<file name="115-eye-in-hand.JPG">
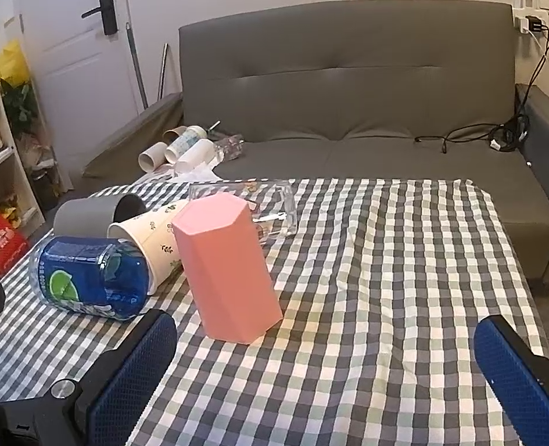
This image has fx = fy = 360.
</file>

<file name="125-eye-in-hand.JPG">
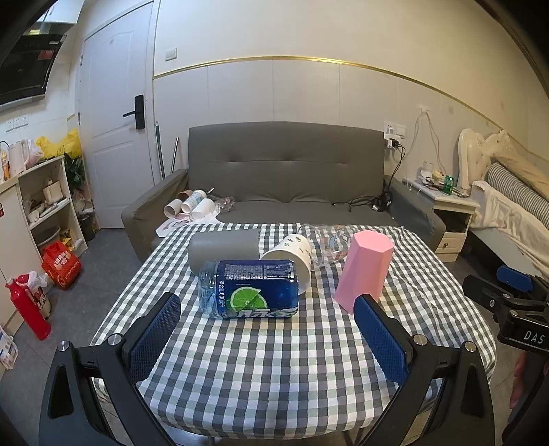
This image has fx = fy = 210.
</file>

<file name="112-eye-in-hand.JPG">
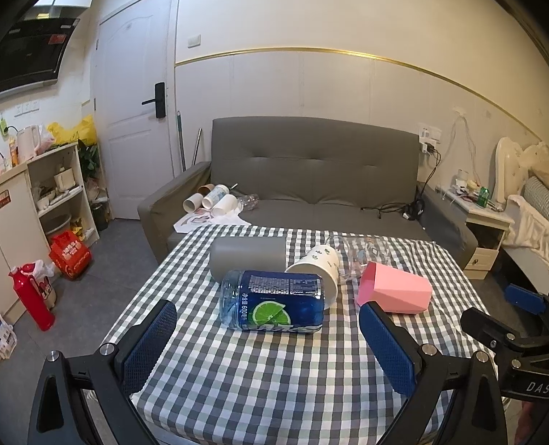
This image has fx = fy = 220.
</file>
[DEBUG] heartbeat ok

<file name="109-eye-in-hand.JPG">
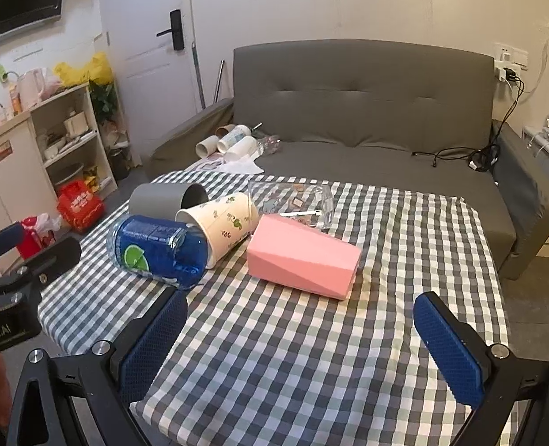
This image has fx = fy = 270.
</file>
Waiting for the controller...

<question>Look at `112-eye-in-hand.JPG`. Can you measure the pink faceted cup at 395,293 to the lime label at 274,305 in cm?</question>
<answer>15.3</answer>
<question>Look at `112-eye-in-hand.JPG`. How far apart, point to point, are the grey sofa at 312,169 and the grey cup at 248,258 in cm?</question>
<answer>94.6</answer>
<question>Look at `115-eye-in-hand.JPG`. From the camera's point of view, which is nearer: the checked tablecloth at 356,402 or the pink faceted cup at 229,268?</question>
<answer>checked tablecloth</answer>
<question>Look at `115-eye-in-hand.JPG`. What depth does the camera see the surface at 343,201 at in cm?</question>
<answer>38.8</answer>
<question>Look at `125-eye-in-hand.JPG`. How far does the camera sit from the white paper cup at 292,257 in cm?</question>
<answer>26.0</answer>
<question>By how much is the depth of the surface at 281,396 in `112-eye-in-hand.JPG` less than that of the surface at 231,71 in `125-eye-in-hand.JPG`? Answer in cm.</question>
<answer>81.4</answer>
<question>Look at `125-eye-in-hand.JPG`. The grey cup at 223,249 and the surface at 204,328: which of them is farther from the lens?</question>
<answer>grey cup at 223,249</answer>
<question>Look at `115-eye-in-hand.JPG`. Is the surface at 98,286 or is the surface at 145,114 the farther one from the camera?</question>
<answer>surface at 145,114</answer>
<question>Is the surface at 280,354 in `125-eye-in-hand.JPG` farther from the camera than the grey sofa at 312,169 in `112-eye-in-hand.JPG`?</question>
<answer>No</answer>
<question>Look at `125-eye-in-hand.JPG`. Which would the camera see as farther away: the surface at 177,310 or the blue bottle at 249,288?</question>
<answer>blue bottle at 249,288</answer>
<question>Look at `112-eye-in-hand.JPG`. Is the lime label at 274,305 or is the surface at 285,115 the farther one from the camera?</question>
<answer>surface at 285,115</answer>
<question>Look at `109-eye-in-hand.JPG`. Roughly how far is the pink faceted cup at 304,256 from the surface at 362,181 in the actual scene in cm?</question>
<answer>65.7</answer>
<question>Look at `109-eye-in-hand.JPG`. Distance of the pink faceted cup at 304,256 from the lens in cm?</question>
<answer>24.0</answer>
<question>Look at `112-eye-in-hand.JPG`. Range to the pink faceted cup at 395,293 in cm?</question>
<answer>23.8</answer>
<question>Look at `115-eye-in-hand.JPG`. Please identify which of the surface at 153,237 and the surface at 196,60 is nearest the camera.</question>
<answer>surface at 153,237</answer>
